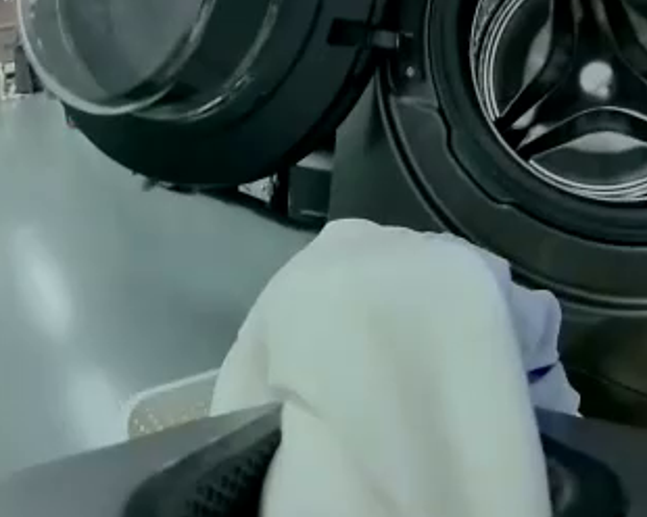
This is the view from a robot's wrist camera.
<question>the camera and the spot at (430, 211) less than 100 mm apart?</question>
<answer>no</answer>
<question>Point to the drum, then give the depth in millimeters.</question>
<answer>(604, 44), 393 mm</answer>
